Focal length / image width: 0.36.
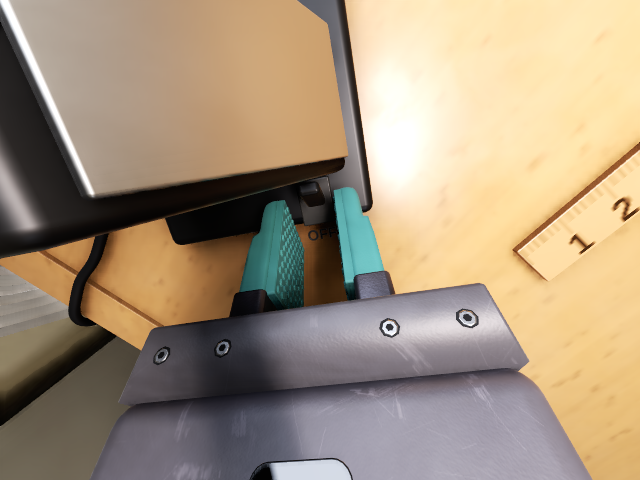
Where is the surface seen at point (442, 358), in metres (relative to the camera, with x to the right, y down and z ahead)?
(0.026, 0.025, 0.053)

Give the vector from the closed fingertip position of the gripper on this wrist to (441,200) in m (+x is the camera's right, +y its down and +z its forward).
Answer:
(0.070, -0.013, 0.009)

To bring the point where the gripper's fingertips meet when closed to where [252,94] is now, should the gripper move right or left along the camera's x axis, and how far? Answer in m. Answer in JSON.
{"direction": "left", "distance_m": 0.017}

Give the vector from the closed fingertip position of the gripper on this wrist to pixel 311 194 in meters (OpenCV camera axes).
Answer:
(-0.002, -0.012, -0.018)

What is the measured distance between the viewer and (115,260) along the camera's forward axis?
167 millimetres

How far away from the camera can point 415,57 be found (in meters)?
0.12

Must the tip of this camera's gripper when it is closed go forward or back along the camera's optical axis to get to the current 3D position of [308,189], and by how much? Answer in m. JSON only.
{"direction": "back", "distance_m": 0.019}

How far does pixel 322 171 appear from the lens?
0.349 ft

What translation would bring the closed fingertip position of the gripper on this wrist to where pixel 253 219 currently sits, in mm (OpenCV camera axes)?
(-36, -3, 8)

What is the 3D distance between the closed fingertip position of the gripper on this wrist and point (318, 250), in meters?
0.03

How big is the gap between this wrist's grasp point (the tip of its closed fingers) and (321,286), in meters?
0.05

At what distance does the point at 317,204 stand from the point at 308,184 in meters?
0.02

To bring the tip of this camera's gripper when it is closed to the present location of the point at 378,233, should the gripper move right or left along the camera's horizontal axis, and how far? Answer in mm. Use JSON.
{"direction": "right", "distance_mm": 36}

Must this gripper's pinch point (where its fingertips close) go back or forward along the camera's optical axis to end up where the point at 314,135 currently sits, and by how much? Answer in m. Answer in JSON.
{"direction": "back", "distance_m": 0.038}

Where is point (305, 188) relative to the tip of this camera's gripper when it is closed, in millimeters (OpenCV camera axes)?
(-5, -14, -19)

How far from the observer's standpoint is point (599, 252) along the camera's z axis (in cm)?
14.2

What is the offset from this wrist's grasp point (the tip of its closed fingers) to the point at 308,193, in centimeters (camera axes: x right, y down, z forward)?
(-0.4, -1.2, -1.9)

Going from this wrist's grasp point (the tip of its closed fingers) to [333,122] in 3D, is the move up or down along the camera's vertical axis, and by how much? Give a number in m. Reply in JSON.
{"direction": "up", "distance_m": 0.041}
